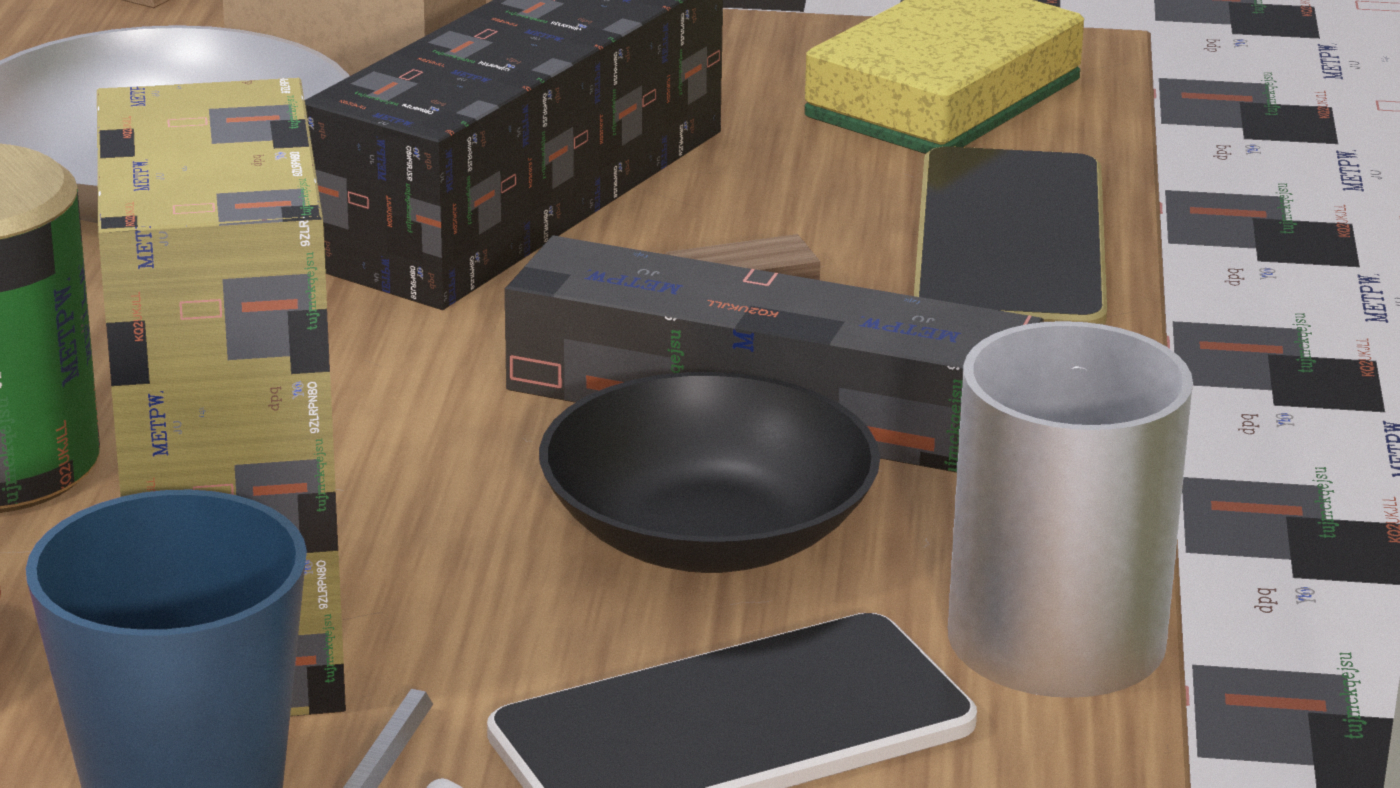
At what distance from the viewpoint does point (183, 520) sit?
0.938m

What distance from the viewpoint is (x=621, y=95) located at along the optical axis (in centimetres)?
130.8

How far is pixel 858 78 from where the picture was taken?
1378mm

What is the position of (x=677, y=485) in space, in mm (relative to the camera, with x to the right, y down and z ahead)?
(-8, 32, 1115)

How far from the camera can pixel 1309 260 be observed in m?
2.733

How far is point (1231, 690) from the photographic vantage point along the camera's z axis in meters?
2.155

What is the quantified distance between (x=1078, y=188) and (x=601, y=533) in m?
0.358

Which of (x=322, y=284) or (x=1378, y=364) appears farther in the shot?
(x=1378, y=364)

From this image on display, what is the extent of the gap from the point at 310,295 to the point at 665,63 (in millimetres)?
432

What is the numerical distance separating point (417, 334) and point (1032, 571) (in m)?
0.321

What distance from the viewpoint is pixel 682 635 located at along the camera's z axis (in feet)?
3.407

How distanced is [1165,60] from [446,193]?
1.994 m

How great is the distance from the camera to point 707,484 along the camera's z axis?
111.6 cm

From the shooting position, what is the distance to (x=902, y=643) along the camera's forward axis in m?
1.021

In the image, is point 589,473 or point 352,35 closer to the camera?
point 589,473

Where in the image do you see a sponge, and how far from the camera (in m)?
(942, 69), 1.374 m

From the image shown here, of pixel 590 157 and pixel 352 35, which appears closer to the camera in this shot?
pixel 590 157

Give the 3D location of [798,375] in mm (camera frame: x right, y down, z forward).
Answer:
(35, -7, 1136)
